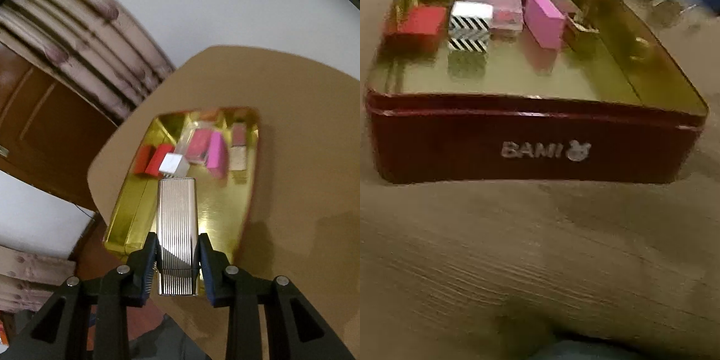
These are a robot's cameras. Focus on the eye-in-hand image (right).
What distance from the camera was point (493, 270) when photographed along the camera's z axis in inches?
7.14

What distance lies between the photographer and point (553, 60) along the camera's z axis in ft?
0.997

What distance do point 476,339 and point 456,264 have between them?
56 mm

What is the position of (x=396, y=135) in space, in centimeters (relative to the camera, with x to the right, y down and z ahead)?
(-6.5, -2.3, 17.0)

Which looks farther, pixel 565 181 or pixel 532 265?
pixel 565 181

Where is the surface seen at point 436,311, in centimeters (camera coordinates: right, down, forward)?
(-5.7, 7.1, 20.0)

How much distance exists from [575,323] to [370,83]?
0.152 meters

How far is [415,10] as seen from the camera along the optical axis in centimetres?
29.8

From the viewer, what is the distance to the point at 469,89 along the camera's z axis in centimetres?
26.1

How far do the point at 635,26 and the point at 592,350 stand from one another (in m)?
0.230

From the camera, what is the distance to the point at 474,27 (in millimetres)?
278

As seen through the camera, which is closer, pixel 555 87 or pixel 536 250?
pixel 536 250

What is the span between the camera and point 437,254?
0.184 meters

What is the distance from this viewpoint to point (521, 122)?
177 millimetres

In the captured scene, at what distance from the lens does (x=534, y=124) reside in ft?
0.589

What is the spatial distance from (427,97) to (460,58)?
14.2 centimetres

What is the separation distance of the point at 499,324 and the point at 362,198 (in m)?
0.099

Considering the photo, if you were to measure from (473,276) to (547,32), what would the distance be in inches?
8.41

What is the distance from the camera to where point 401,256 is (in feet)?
0.620

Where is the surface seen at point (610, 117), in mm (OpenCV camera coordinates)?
(33, -31, 185)
